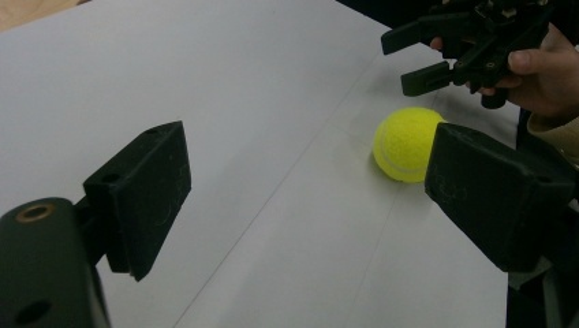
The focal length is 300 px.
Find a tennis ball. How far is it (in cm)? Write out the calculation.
Location: (407, 130)
Opposite edges: (393, 178), (415, 107)
Apparent span = sqrt((415 - 393)^2 + (178 - 107)^2) = 74 px
Physical span ≈ 6.4 cm
Distance from the camera = focal length * physical span / apparent span = 300 * 6.4 / 74 = 25.9 cm
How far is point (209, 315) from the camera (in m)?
0.18
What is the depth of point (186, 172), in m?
0.10
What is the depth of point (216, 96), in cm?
29.1
